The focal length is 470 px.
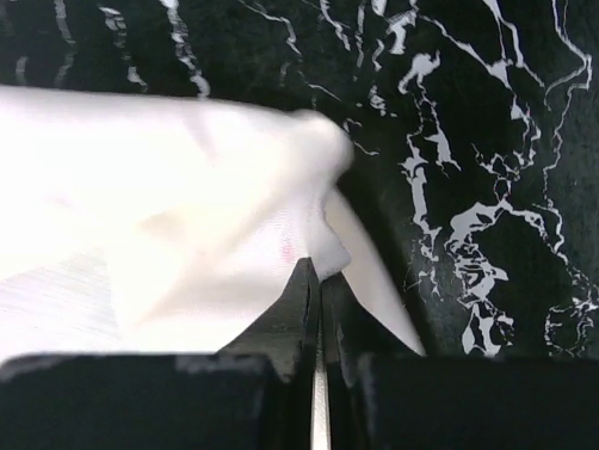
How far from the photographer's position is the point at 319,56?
0.737ft

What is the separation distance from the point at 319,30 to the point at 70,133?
0.415ft

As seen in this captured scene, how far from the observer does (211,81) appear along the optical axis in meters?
0.246

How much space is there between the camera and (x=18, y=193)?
9.43 inches

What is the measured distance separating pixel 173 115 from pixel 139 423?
7.89 inches

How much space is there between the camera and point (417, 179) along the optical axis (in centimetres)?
22.9

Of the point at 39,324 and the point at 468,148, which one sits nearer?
the point at 468,148

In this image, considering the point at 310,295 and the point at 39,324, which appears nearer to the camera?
the point at 310,295

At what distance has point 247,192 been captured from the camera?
8.53 inches

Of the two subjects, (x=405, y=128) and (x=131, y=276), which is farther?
(x=131, y=276)

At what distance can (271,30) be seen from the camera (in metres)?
0.228

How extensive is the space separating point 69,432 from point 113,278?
236 mm

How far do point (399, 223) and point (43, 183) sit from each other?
0.178 metres

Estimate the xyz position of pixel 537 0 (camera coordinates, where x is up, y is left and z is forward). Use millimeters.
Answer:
(95, -101, 188)

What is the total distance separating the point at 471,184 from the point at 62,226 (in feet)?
0.683

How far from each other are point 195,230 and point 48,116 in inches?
3.40

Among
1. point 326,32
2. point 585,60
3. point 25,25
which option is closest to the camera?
point 585,60

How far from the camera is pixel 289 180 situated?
0.212 m

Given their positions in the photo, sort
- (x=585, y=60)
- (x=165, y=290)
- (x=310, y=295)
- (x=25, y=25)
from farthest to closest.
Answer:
(x=25, y=25) > (x=165, y=290) > (x=585, y=60) > (x=310, y=295)

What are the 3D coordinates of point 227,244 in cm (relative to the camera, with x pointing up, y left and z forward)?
(-0.9, 3.4, 22.8)

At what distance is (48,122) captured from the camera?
223 mm

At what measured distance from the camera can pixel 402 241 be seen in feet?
0.795

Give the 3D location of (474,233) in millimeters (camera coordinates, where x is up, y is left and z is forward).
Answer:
(-4, -88, 229)
